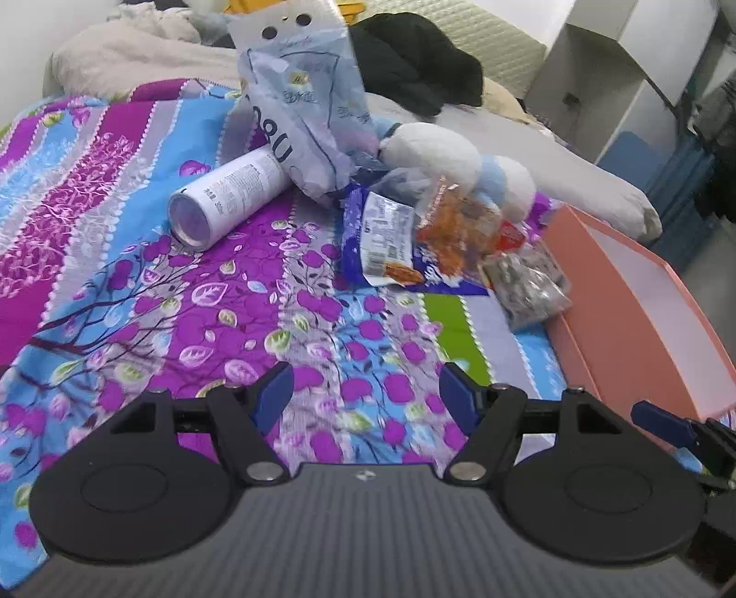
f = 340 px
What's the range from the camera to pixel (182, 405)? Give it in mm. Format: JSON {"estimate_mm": 83}
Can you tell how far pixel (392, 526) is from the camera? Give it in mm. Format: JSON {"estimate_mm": 46}
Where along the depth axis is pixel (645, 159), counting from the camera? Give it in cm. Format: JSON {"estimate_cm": 134.3}
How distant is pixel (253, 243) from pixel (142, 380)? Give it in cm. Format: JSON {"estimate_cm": 16.7}
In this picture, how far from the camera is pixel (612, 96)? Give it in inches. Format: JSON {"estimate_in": 57.9}
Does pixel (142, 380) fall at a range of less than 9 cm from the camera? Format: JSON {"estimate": false}
